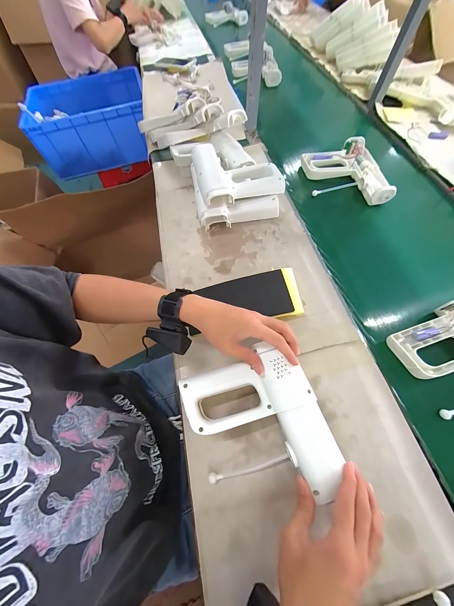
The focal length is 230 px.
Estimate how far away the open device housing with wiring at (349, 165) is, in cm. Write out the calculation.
Edges: (346, 139), (387, 202)
True span ≈ 19.6 cm
Span in pixels = sqrt((387 - 346)^2 + (202 - 139)^2) = 75 px
Distance = focal length * true span / span in pixels = 230 * 19.6 / 75 = 60.1 cm
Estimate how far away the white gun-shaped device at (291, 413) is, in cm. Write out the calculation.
Edges: (254, 343), (327, 503)
True span ≈ 25.2 cm
Span in pixels = sqrt((327 - 254)^2 + (503 - 343)^2) = 176 px
Distance = focal length * true span / span in pixels = 230 * 25.2 / 176 = 32.9 cm
